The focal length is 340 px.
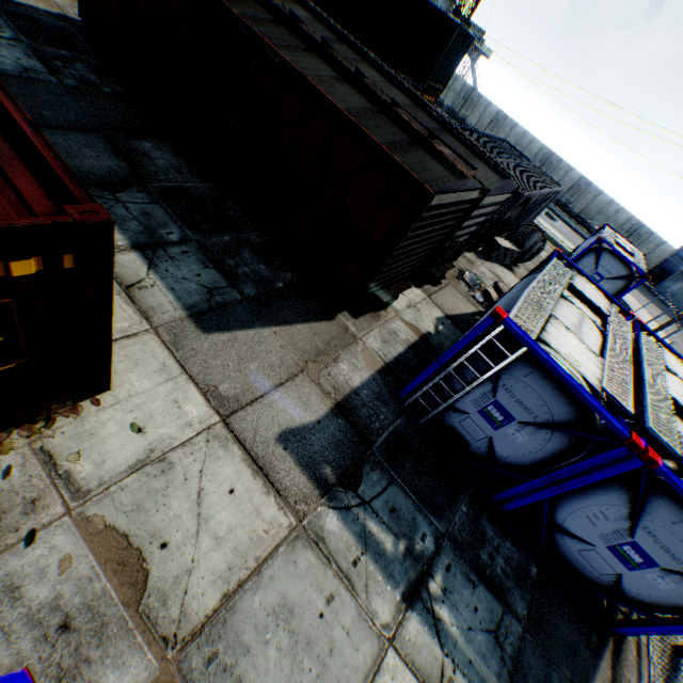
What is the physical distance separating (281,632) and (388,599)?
169 centimetres

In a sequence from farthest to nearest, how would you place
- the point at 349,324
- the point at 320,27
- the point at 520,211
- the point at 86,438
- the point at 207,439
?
the point at 520,211
the point at 320,27
the point at 349,324
the point at 207,439
the point at 86,438

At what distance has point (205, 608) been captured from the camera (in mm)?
4059

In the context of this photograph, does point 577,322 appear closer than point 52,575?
No

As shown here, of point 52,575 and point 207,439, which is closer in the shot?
point 52,575

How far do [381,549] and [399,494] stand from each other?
102cm

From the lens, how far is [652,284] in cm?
3362

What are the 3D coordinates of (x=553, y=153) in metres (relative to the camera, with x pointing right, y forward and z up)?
(21.59, 34.81, 19.20)

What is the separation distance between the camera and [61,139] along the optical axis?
7.68 metres

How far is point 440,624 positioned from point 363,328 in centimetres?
588

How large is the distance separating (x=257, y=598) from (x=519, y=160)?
24.0 m

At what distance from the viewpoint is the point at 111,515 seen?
13.7ft

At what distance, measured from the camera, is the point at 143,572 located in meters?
4.00

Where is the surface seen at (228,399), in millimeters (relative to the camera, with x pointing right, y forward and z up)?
(-1911, 5797, -987)

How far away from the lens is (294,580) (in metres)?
4.66

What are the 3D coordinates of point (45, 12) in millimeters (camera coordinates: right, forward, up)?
(-9322, 10750, 10364)

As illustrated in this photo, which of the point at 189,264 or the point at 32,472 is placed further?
the point at 189,264

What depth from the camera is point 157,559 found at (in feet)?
13.5

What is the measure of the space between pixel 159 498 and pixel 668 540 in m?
7.67

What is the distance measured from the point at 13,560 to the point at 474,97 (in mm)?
47778

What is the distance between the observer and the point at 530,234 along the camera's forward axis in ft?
54.4

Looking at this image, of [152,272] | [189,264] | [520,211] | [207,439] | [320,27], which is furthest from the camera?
[520,211]

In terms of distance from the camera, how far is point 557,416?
19.0ft
